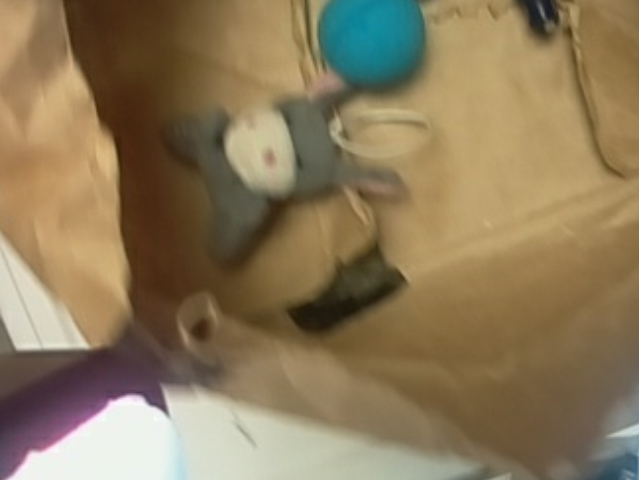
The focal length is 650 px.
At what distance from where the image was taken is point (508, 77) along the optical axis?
0.874 feet

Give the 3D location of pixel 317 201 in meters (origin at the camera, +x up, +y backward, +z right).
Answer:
(0.016, -0.272, -0.001)

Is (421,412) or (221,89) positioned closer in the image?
(421,412)

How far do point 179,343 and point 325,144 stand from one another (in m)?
0.11

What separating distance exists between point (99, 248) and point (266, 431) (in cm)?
15.5

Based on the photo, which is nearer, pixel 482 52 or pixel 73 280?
pixel 73 280

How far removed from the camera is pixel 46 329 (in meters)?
0.31

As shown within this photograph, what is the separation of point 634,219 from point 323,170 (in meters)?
0.13

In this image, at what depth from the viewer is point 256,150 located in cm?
23.6

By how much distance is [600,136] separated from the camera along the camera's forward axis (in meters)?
0.26

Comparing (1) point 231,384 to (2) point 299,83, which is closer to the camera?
(1) point 231,384

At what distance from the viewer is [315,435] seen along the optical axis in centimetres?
29.8

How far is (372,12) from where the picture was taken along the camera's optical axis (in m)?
0.23

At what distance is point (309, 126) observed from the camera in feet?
0.81

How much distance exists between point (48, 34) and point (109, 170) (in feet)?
0.13

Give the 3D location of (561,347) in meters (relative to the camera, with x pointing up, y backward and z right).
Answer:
(-0.036, -0.211, 0.079)

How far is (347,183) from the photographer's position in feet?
0.82

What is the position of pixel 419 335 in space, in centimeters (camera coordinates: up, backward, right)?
(-4.0, -27.7, 4.2)

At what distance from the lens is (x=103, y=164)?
18.5cm

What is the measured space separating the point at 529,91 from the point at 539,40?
0.073 feet

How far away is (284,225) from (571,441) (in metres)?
0.15
